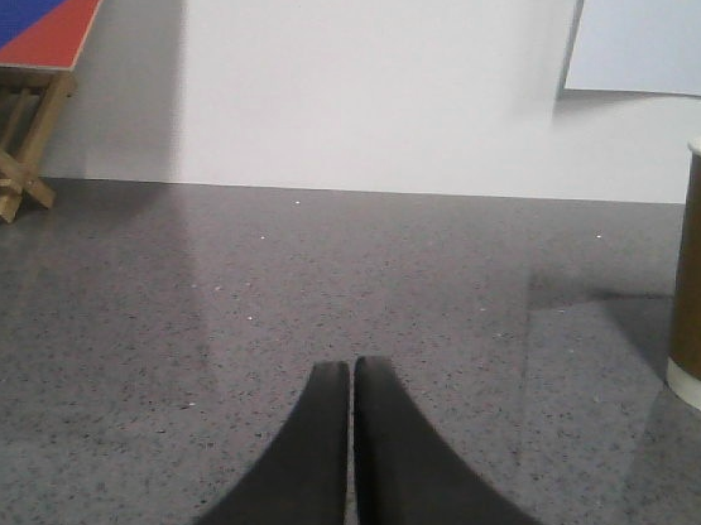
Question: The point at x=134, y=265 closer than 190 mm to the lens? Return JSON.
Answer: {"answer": false}

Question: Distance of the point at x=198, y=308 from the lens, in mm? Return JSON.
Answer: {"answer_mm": 377}

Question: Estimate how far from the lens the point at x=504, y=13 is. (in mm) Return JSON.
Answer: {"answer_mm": 597}

